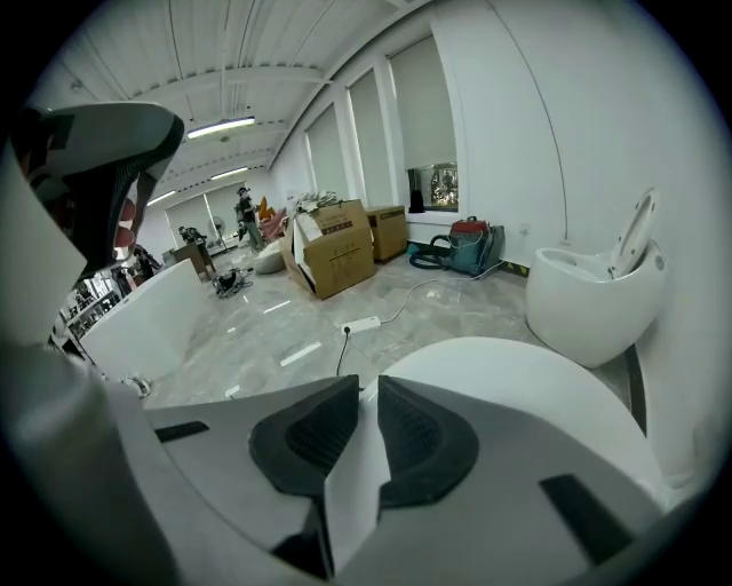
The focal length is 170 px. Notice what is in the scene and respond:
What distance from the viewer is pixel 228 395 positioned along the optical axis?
641 mm

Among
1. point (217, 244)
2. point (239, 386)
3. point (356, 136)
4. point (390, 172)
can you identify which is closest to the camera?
point (239, 386)

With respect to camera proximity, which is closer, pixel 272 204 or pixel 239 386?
pixel 239 386

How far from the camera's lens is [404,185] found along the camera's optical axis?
193.0cm

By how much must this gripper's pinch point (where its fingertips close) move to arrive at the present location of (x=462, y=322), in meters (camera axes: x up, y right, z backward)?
(-0.139, 0.544, -0.796)

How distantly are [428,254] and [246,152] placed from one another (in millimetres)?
5878

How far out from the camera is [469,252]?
1.27 meters

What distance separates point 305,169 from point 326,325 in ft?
12.86

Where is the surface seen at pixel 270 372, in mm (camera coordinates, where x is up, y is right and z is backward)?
(-435, -509, -769)

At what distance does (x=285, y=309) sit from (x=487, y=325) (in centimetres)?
140.6

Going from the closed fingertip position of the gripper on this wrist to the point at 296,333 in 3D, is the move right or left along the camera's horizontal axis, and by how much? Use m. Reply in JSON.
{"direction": "left", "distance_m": 0.447}

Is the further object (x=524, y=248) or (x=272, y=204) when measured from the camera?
(x=272, y=204)

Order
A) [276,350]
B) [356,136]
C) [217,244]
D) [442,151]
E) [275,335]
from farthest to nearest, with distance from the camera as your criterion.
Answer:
[217,244] > [356,136] > [442,151] > [275,335] > [276,350]

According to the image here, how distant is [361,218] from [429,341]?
1011 mm

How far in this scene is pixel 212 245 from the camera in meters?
4.95

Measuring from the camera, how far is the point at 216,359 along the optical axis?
0.86 meters

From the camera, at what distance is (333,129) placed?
2330mm

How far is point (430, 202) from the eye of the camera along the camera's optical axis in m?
1.95

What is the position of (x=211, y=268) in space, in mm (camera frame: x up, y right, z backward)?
(464, -3618, -3115)

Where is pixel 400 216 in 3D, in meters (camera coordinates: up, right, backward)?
(0.776, 0.348, -1.763)

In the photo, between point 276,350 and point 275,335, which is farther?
point 275,335

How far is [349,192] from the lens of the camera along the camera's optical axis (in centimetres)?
263.5

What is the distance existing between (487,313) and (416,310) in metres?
0.44

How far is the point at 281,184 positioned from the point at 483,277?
6.34 metres

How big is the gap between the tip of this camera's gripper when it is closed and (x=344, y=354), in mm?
792

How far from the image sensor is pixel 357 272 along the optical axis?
1.44m

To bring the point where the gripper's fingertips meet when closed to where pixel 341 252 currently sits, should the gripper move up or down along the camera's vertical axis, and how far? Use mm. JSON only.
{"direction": "up", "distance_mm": 323}
